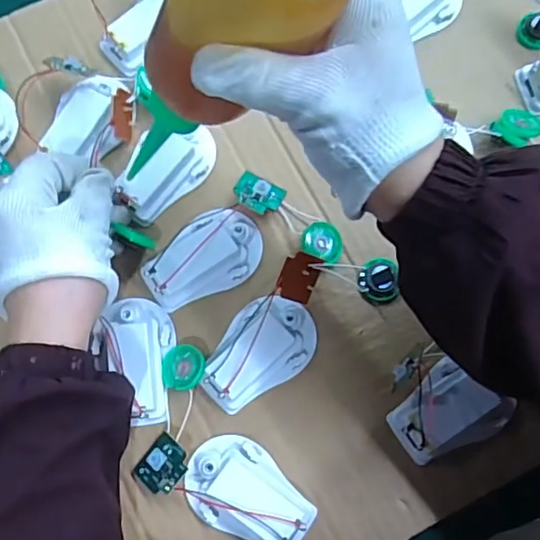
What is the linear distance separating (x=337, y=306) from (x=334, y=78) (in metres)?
0.169

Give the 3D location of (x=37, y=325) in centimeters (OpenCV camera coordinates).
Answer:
(-12.3, 3.0, 30.0)

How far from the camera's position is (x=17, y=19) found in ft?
1.423

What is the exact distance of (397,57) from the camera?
9.65 inches

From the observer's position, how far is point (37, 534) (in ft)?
0.866

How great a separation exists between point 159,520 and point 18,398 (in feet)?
0.398

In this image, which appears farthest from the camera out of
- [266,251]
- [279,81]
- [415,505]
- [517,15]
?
[517,15]

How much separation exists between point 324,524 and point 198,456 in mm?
87

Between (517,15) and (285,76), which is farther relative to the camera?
(517,15)

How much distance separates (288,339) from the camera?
354 millimetres

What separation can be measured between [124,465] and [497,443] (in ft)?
0.767

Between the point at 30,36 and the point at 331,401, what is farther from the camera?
the point at 30,36

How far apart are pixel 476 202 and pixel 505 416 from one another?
0.171 meters

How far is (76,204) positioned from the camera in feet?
1.082

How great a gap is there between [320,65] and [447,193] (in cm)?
7.5

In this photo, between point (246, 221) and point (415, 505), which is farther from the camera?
point (246, 221)

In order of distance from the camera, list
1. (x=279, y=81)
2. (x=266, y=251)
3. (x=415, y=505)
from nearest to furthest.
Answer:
(x=279, y=81) → (x=415, y=505) → (x=266, y=251)

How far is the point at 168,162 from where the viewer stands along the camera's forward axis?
385 millimetres

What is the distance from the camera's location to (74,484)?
11.20 inches

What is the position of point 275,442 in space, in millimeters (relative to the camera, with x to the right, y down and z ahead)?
(3, 108, 349)

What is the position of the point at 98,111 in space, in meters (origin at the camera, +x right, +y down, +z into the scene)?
(-0.117, -0.107, 0.399)

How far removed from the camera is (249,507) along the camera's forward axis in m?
0.321

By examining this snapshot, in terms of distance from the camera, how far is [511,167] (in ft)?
0.792
